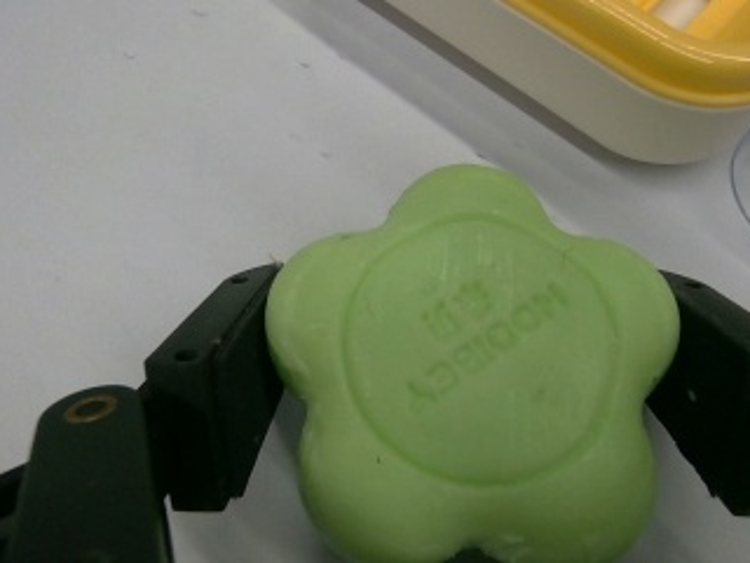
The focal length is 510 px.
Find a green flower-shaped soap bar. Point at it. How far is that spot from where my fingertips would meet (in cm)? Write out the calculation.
Where the fingertips would meet: at (454, 311), depth ≈ 11.2 cm
Green flower-shaped soap bar: at (472, 329), depth ≈ 6.2 cm
Forward = object depth − fingertip depth = 6.2 − 11.2 = -5.0 cm
Right of the fingertips ≈ -0.2 cm
Down from the fingertips ≈ -0.1 cm
Total distance = √(forward² + right² + down²) = √((-5.0)² + (-0.2)² + (-0.1)²) = 5.0 cm
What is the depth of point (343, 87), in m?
0.133
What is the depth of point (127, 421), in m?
0.060
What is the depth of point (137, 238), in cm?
11.6
